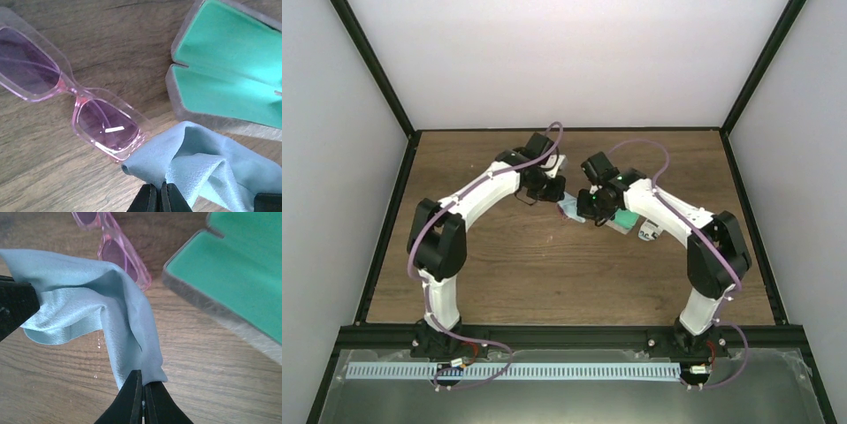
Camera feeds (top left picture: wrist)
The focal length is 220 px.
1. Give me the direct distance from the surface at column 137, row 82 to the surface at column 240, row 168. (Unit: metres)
Around 0.126 meters, point to point.
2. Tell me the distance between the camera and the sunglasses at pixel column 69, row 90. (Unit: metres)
Roughly 0.169 meters from the viewpoint.
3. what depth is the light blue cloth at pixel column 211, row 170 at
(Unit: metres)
Around 0.101 meters.
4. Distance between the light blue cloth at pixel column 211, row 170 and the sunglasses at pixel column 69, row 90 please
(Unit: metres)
0.118 meters or so.
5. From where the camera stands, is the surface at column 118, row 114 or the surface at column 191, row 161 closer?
Closer: the surface at column 191, row 161
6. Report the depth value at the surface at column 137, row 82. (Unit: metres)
I'd estimate 0.212 meters.
